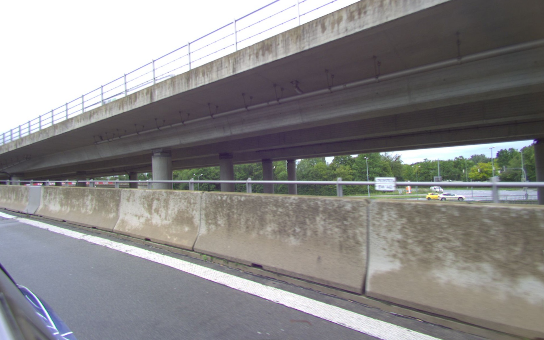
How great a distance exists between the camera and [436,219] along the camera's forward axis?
34408mm

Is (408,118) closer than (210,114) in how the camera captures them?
No

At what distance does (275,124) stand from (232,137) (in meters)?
2.89

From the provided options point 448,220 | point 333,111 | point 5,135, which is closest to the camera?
point 333,111

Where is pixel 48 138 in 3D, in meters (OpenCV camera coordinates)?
(-14.14, -1.88, 18.20)

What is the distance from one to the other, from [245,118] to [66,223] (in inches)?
308

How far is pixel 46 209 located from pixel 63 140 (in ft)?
40.4

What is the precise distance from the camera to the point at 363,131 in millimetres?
17301

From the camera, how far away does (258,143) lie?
72.5ft

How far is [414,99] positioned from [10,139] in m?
30.0

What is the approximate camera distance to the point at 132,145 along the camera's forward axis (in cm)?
1887

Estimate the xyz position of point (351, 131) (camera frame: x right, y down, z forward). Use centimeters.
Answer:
(526, -229, 1770)

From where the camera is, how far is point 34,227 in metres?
8.16

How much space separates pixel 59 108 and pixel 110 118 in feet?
23.5

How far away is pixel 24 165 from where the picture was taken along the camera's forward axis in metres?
31.2

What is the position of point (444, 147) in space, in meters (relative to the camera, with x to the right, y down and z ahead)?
(17.94, -2.15, 28.66)

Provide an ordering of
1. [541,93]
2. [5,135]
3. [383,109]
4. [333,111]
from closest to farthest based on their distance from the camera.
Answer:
[383,109], [333,111], [541,93], [5,135]

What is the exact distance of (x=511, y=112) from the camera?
13.2m

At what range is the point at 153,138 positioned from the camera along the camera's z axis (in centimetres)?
1731

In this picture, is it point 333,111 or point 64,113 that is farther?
point 64,113

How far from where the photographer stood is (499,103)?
13.4 meters

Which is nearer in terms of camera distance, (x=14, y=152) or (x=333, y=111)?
(x=333, y=111)

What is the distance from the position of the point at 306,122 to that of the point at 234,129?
12.6 ft
